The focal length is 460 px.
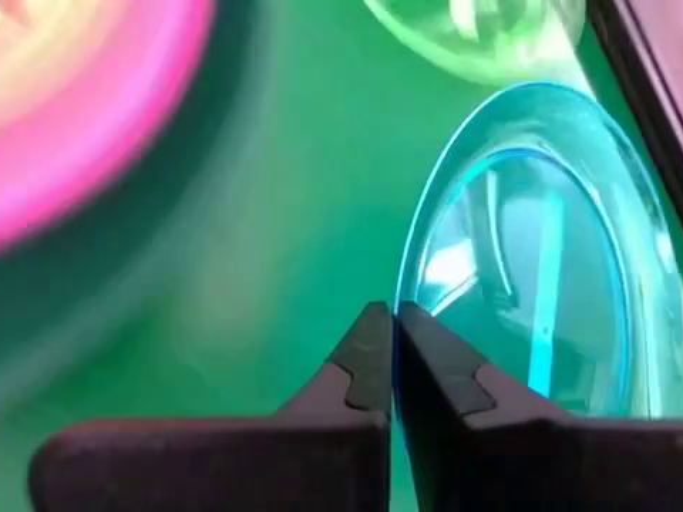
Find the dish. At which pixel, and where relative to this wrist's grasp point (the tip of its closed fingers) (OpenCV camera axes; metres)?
(545, 243), offset (0.059, -0.023, 0.050)

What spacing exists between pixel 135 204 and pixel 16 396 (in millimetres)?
51

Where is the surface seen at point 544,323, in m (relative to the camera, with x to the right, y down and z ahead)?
(0.071, 0.024, 0.160)

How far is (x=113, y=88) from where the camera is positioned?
0.11 meters

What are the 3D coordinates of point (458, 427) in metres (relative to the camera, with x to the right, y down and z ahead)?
(0.016, 0.023, 0.061)

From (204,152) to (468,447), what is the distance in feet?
0.31

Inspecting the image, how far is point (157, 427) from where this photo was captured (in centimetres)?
3.5

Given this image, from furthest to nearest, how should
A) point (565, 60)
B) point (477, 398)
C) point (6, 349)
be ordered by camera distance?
point (565, 60), point (6, 349), point (477, 398)

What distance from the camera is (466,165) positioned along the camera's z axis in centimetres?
14.1

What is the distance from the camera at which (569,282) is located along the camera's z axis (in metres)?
0.16

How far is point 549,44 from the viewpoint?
0.24m

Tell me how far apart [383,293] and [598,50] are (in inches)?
8.18

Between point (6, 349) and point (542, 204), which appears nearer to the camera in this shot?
point (6, 349)

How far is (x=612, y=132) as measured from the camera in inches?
6.46

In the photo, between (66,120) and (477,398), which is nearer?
(477,398)

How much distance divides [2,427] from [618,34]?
1.093 feet

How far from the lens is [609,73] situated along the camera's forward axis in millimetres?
265

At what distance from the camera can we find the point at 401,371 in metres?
0.09
